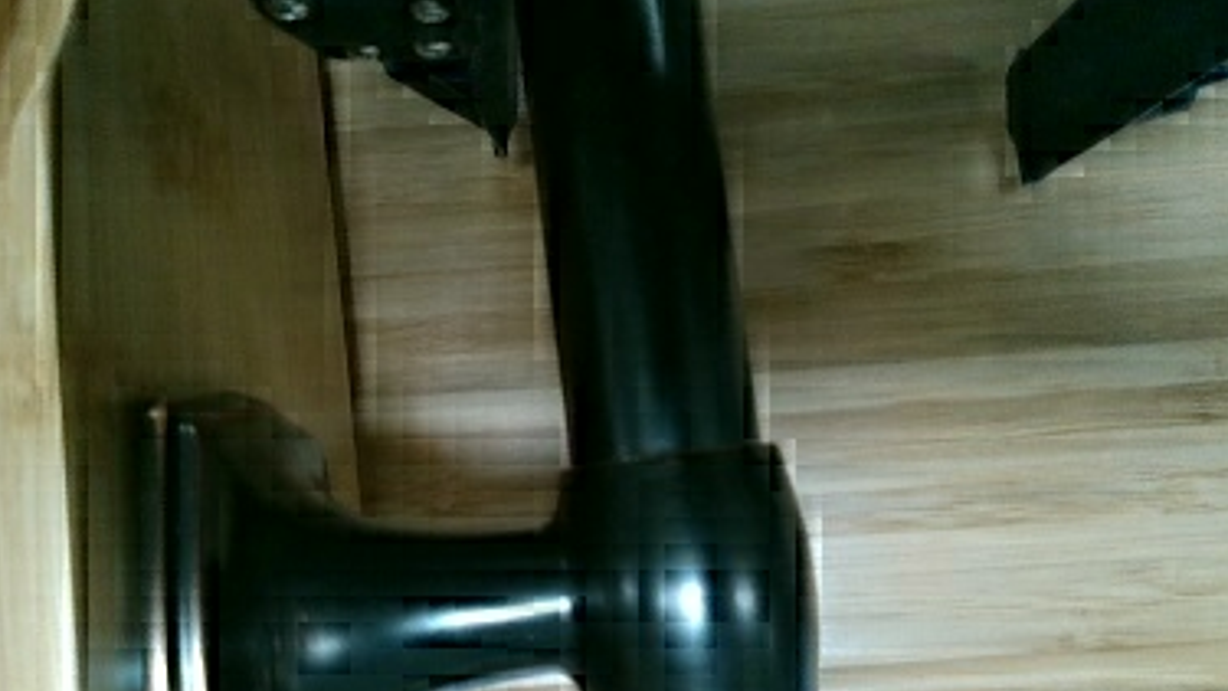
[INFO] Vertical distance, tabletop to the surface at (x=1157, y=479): 0.0cm.
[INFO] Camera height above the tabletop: 18.2cm.
